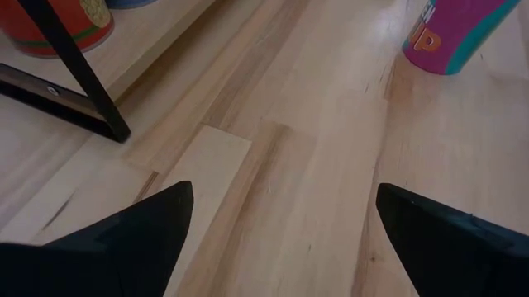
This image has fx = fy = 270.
Which horizontal and vertical shift centers the end effector on the orange can at pixel (85, 16)?
A) left by 13 cm / down by 8 cm
B) right by 13 cm / down by 8 cm
C) left by 13 cm / up by 8 cm
D) right by 13 cm / up by 8 cm

C

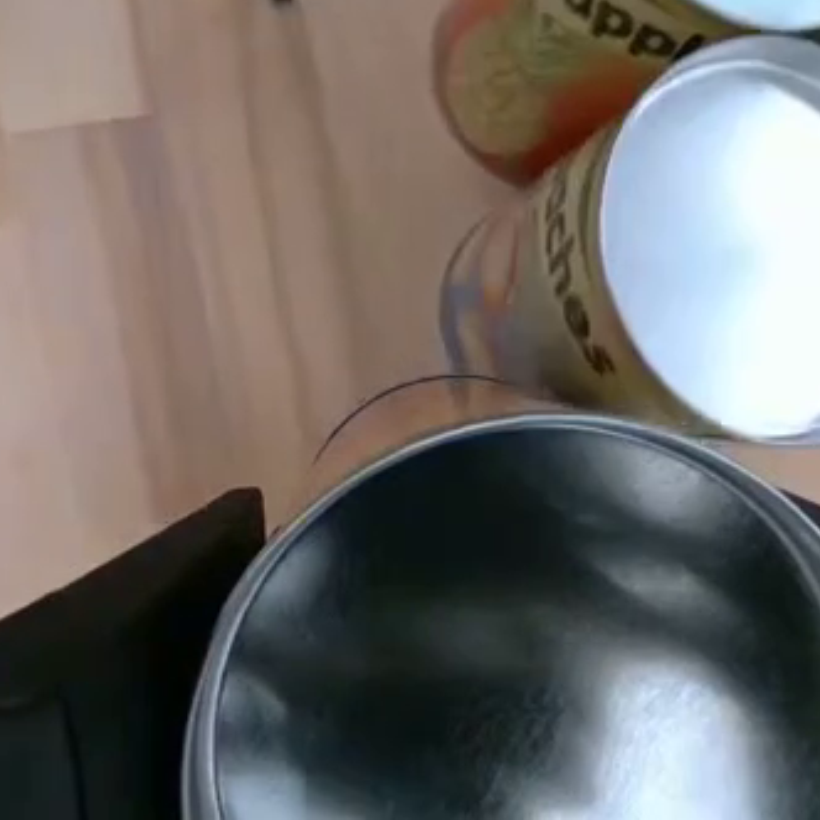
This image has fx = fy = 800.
Which horizontal and vertical shift centers the end effector on the silver-topped can at pixel (705, 287)?
A) left by 3 cm / up by 2 cm
B) left by 3 cm / down by 2 cm
C) right by 3 cm / down by 2 cm
D) right by 3 cm / up by 2 cm

D

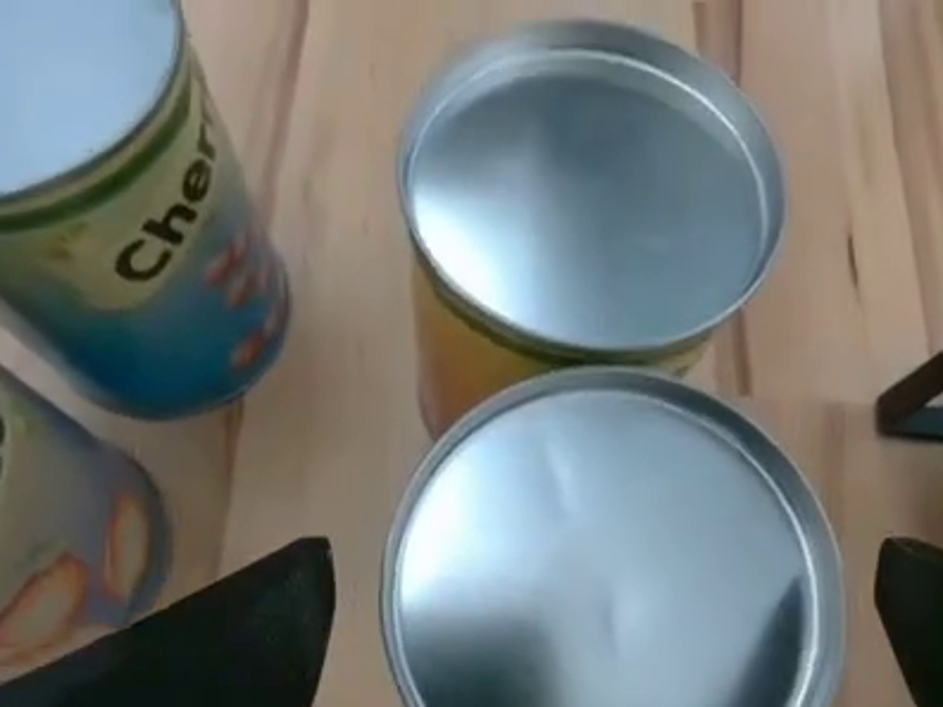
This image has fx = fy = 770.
Which horizontal and vertical shift centers the end effector on the corn can at pixel (589, 174)?
A) left by 0 cm / down by 5 cm
B) left by 0 cm / up by 5 cm

B

